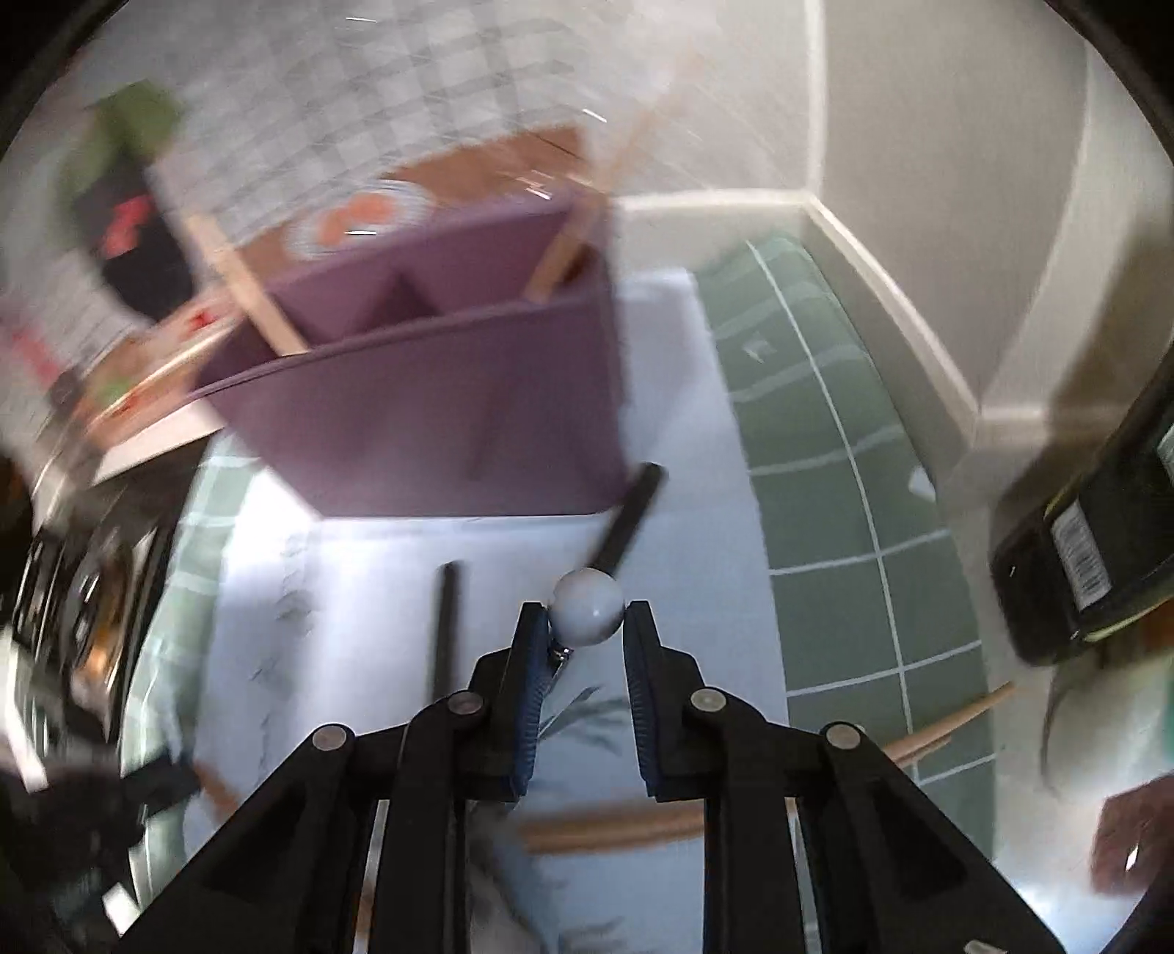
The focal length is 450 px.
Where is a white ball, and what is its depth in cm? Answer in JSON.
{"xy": [588, 601], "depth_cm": 12.0}
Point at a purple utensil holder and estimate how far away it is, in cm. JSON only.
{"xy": [438, 392], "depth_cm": 13.1}
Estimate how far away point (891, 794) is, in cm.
5.1
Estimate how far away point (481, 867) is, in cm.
12.5
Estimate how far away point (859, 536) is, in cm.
16.0
